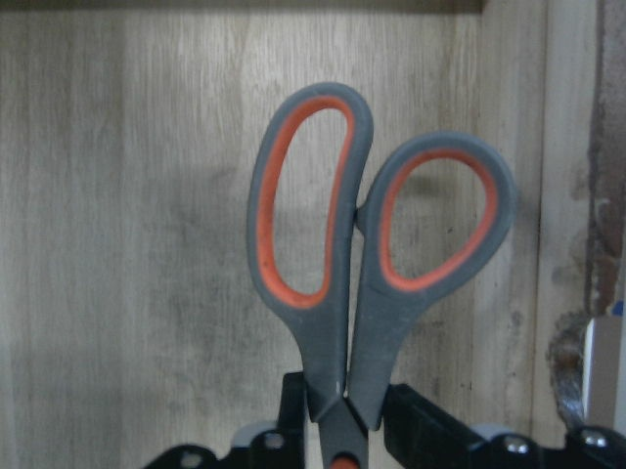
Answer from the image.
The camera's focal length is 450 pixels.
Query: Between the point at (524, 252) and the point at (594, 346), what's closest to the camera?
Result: point at (594, 346)
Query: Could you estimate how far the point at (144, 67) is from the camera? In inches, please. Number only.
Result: 7.6
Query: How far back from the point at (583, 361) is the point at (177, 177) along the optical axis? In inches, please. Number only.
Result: 1.8
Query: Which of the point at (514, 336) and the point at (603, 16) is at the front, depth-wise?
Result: point at (603, 16)
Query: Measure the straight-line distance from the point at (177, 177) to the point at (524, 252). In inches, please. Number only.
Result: 5.8
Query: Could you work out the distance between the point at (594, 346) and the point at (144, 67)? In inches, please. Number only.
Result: 8.0
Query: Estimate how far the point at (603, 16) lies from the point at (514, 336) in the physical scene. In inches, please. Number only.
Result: 4.6
